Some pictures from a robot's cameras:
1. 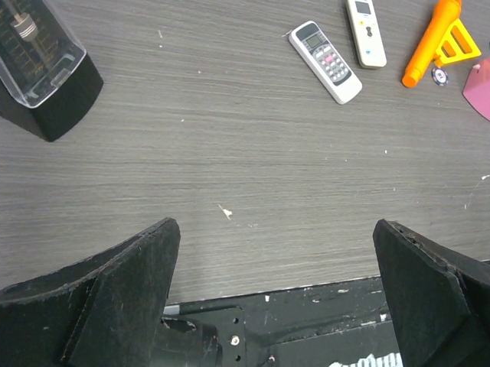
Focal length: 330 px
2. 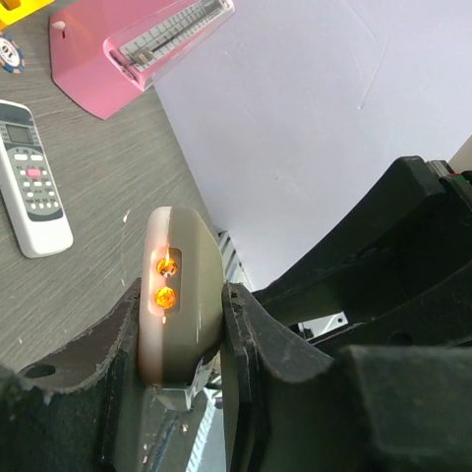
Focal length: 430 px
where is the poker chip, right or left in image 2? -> Left
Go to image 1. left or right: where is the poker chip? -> Right
